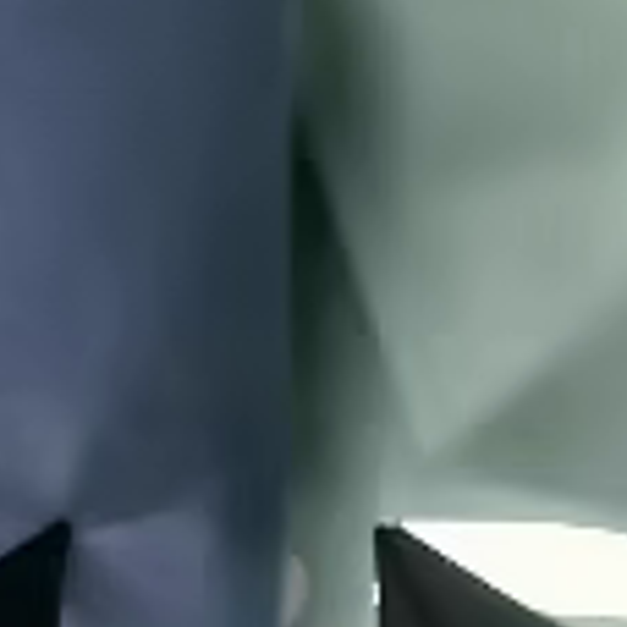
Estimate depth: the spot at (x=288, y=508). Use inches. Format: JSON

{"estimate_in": 7.8}

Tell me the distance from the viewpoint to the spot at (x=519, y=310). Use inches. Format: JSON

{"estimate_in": 6.1}

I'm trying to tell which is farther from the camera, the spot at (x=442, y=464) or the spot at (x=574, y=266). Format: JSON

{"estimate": "spot at (x=442, y=464)"}

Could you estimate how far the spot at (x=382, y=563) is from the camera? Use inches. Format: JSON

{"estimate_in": 7.4}

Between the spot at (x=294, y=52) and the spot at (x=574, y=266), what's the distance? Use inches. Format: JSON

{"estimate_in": 1.7}

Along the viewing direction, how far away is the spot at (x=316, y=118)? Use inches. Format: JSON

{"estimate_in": 6.3}

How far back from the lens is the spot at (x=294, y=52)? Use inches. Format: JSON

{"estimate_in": 6.1}

